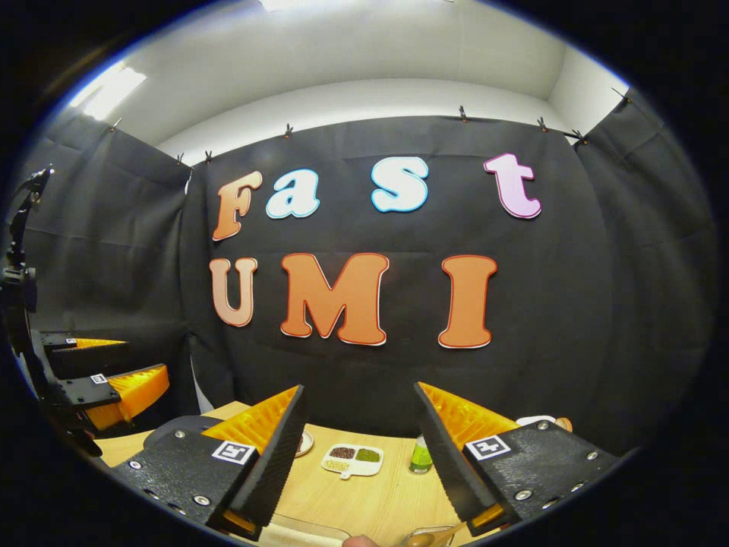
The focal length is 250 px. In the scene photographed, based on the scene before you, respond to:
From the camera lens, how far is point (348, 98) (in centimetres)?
91.0

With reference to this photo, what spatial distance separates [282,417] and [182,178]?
5.260 ft

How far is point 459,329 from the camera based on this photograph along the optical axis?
665mm

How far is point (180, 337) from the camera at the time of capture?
0.97 metres

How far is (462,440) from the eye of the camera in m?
0.07

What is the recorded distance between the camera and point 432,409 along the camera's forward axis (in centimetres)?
10.6

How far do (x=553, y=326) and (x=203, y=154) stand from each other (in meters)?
2.02

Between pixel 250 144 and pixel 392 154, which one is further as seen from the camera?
pixel 250 144

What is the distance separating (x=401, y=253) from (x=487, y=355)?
44.6 centimetres

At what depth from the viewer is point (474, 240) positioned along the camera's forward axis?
690mm

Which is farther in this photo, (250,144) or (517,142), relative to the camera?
(250,144)

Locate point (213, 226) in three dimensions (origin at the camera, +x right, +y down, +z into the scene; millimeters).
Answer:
(-705, -258, 959)

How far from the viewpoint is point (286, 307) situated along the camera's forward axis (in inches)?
31.78

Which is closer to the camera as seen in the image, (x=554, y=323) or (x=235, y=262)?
(x=554, y=323)

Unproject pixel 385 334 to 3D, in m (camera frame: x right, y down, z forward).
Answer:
(0.065, 0.210, 0.715)

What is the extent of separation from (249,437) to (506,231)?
32.15 inches

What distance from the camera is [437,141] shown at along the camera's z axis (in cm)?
76.1
